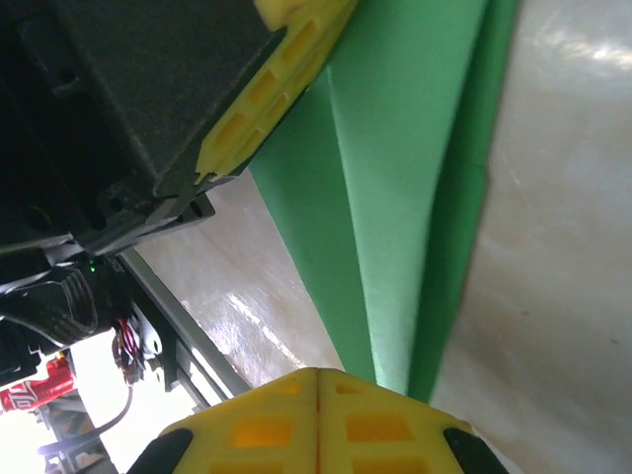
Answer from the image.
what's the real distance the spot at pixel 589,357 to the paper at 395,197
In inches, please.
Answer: 2.2
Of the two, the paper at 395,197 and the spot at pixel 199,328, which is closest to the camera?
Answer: paper at 395,197
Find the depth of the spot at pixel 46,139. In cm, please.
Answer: 7.3
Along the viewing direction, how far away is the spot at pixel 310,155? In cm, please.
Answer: 12.0
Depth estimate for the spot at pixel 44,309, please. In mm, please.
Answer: 272
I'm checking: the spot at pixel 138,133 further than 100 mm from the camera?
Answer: no
